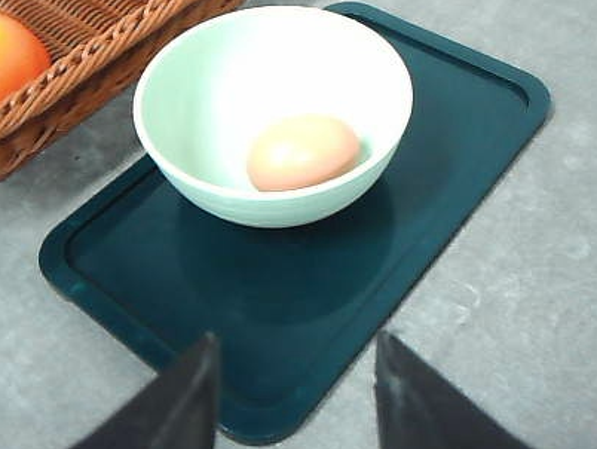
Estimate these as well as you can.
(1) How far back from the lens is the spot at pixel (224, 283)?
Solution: around 32.6 cm
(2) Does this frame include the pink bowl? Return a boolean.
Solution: false
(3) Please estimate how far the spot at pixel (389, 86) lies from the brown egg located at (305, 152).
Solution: around 5.6 cm
